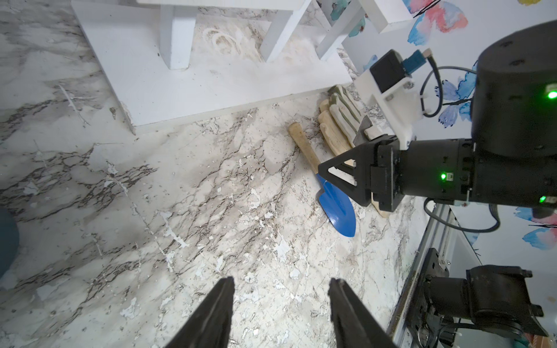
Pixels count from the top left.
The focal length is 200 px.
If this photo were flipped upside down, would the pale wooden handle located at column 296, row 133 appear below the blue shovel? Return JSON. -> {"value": "yes"}
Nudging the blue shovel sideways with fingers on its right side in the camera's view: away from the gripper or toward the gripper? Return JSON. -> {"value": "toward the gripper"}
